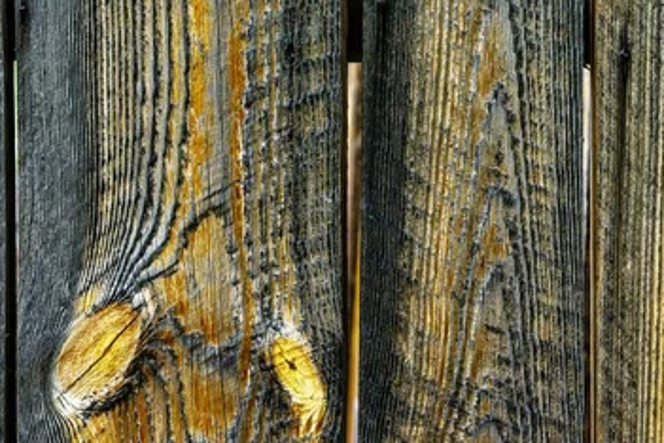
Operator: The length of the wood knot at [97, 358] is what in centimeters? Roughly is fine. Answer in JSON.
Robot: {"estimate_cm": 6}
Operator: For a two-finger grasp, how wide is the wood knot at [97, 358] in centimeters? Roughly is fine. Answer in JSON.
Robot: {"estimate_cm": 3}
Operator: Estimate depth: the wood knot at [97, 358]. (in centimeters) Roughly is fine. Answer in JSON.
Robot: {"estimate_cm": 60}
